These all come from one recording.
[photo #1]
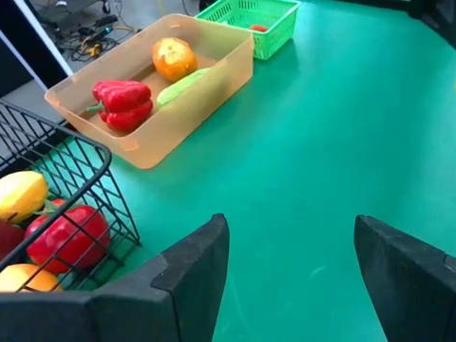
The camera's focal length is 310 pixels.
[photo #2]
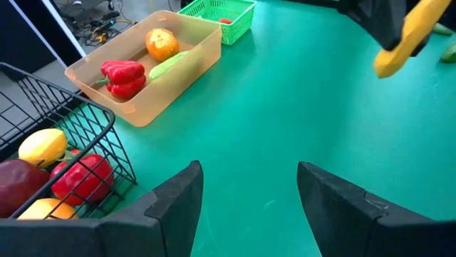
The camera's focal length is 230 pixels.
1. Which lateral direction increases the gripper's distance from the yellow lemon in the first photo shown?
Right
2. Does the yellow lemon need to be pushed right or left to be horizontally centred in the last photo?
Right
